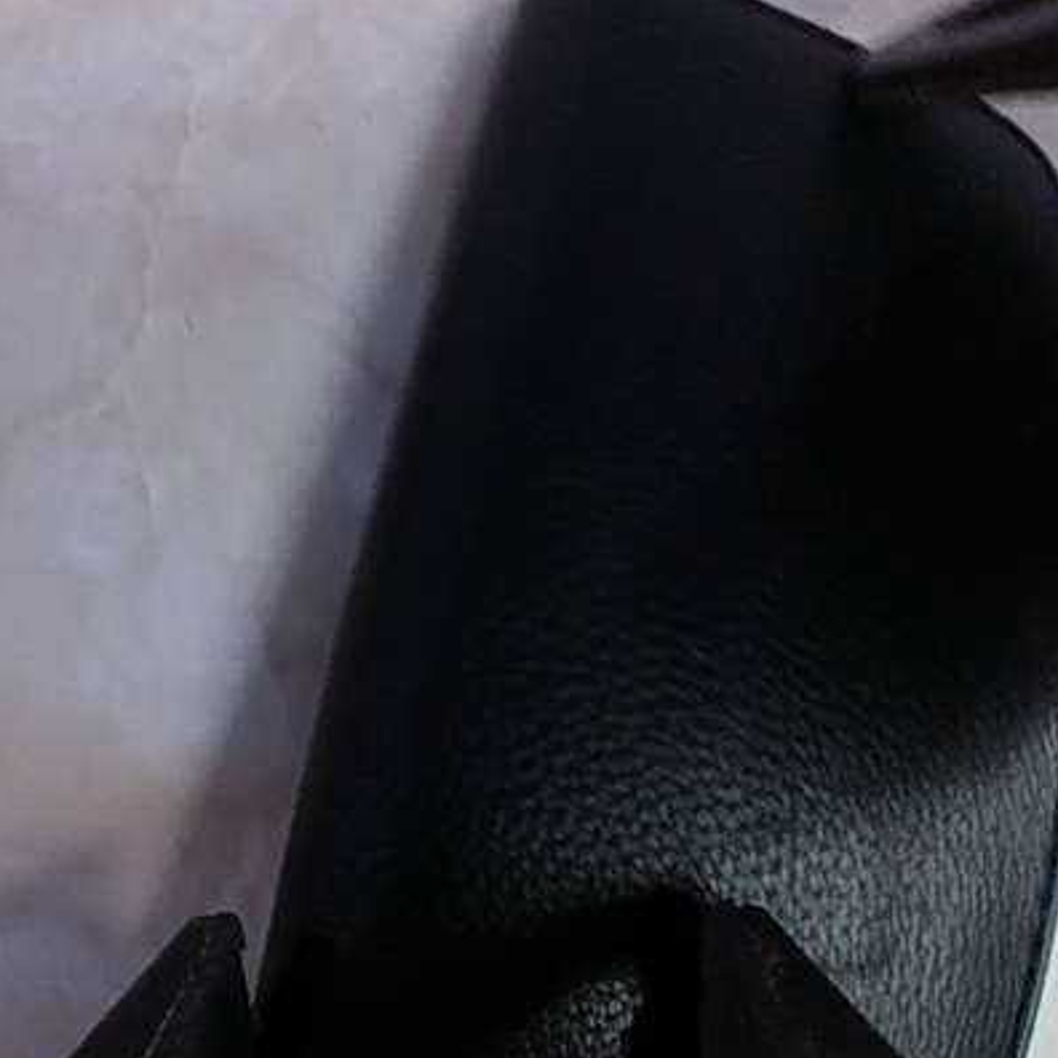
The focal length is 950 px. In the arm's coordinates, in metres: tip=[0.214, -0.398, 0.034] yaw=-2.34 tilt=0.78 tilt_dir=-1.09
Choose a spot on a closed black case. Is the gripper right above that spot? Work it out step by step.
Closed black case: at (730, 599)
Where the gripper would land: (464, 949)
Error right in the picture ≈ 0.037 m
Error up in the picture ≈ 0.041 m
Picture right, in the arm's axes = (cos(yaw), sin(yaw)) = (cos(-2.34), sin(-2.34)) = (-0.696, -0.718)
Picture up, in the arm's axes = (-sin(yaw), cos(yaw)) = (0.718, -0.696)
Move = error right × picture right + error up × picture up = 0.037 × (-0.696, -0.718) + 0.041 × (0.718, -0.696) = (0.004, -0.055) m
New position = tip + move = (0.214, -0.398) + (0.004, -0.055) = (0.218, -0.453) m
Length of the move = √(0.004² + (-0.055)²) = 0.055 m
Lined up (within 0.02 m)? 0.055 ≥ 0.02, so no
